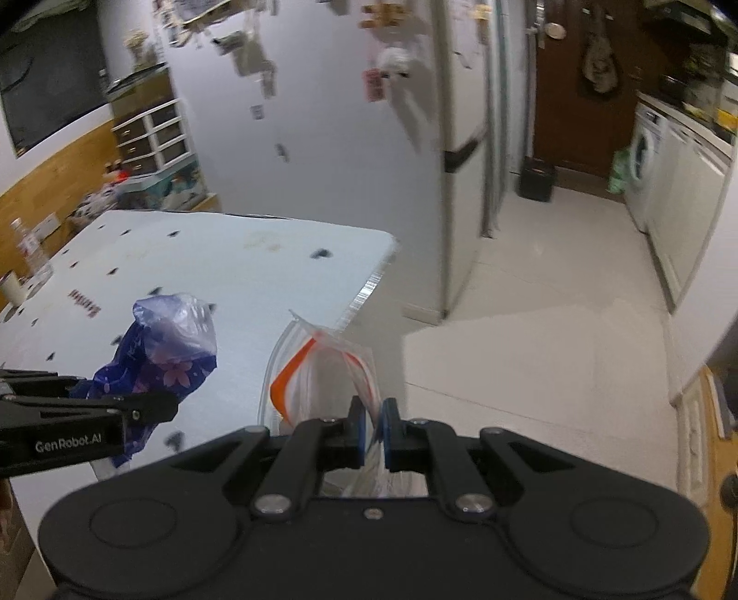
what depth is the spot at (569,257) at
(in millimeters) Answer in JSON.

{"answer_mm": 1599}

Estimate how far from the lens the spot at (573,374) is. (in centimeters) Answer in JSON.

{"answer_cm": 112.3}

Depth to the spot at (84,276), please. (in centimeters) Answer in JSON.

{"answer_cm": 61.4}

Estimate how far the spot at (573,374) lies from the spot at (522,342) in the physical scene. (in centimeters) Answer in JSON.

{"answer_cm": 24.0}

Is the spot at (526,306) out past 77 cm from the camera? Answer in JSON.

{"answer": true}

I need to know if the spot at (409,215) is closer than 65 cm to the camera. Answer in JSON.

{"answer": false}

